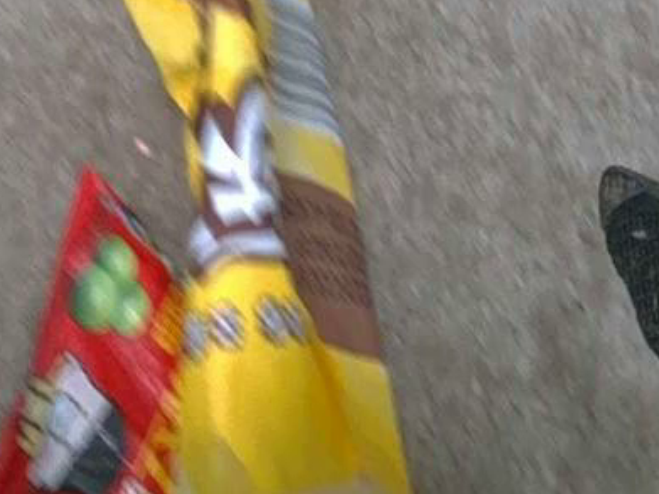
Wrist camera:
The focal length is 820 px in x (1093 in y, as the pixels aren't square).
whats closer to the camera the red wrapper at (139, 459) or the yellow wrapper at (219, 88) the yellow wrapper
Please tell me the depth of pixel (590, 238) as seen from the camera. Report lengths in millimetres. 196 millimetres
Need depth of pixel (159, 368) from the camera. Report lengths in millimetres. 151 millimetres
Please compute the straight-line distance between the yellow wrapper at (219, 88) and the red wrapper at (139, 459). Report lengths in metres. 0.057 metres
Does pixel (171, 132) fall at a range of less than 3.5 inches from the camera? no
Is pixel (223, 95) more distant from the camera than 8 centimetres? yes
